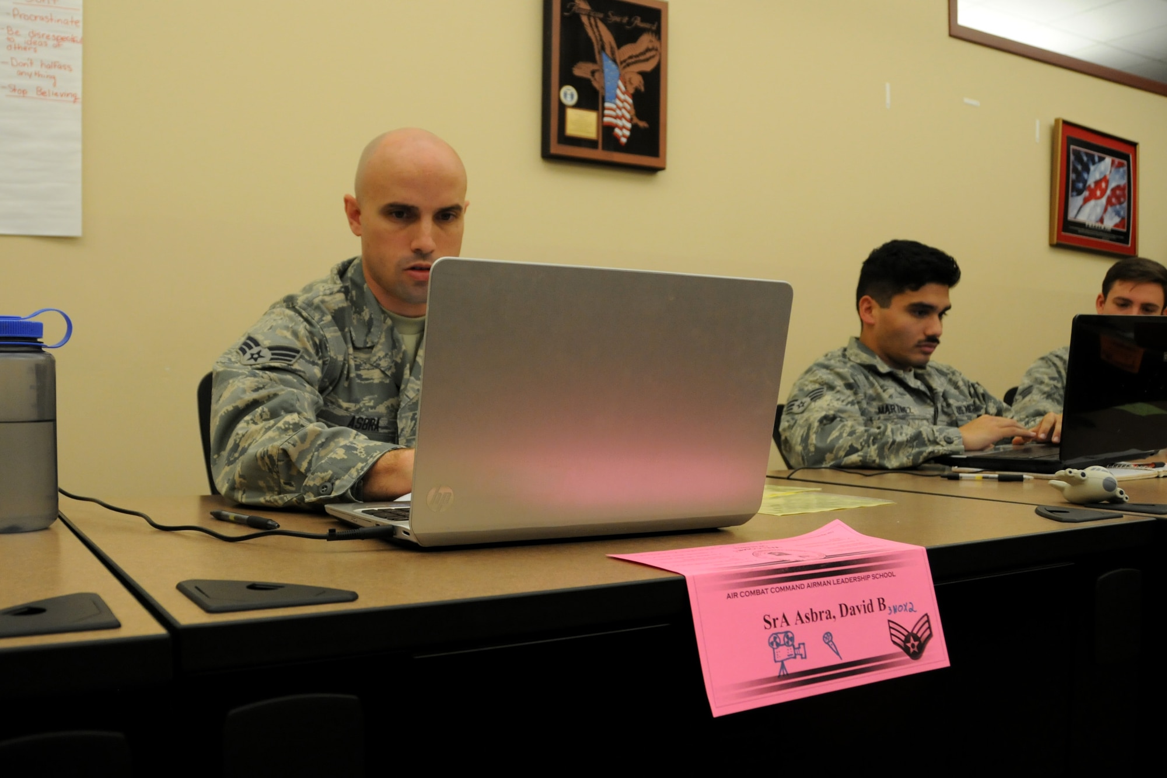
So how far away from us is the bald man in camouflage uniform located at (344, 347) in this picture?

Approx. 2.03 meters.

For the log: distance between the wooden conference table located at (633, 640) and the pink name tent card located at (807, 613)?

Approx. 0.17 meters.

Where along the depth axis is the wooden conference table located at (633, 640), counting from the camera?

Approx. 1.30 meters.

Can u tell how long the silver hp laptop located at (587, 404) is

Approx. 0.46 meters.

What's the range from the camera to the electrical cord located at (241, 537)?

Approx. 1.38 meters.

